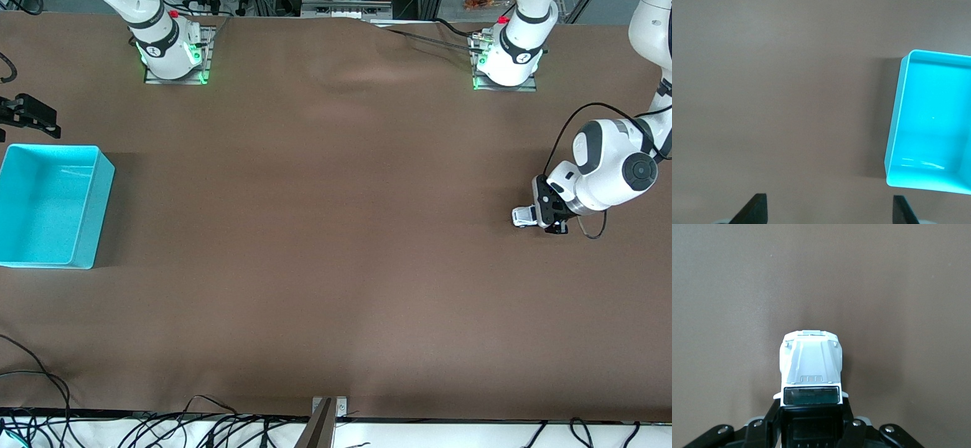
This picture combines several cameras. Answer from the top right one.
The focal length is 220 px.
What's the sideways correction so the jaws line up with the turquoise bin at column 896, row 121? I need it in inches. right 5.2 in
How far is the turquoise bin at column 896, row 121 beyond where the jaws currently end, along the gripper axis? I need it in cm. 34.6 cm
